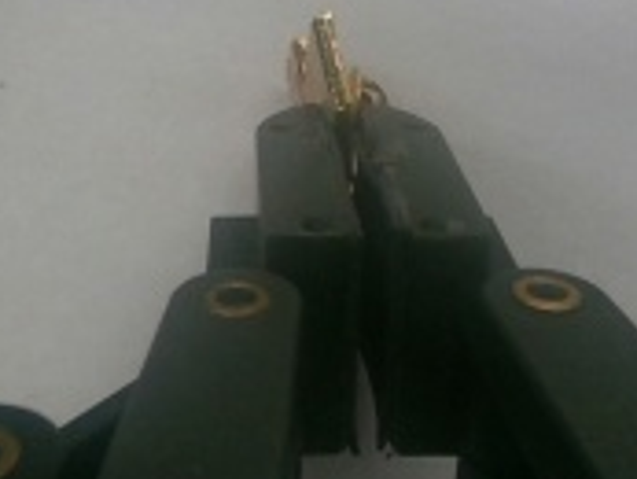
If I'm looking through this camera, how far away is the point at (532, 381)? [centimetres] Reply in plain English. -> The depth of the point at (532, 381) is 6 cm.
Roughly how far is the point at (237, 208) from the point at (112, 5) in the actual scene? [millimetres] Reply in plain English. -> The Euclidean distance from the point at (237, 208) to the point at (112, 5) measures 50 mm.
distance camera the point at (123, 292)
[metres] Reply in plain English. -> From the lens, the point at (123, 292) is about 0.12 m away.
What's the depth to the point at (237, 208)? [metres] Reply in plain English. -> The point at (237, 208) lies at roughly 0.12 m from the camera.
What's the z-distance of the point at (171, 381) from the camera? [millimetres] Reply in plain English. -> The point at (171, 381) sits 61 mm from the camera.
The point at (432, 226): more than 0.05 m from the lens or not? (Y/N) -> Y.
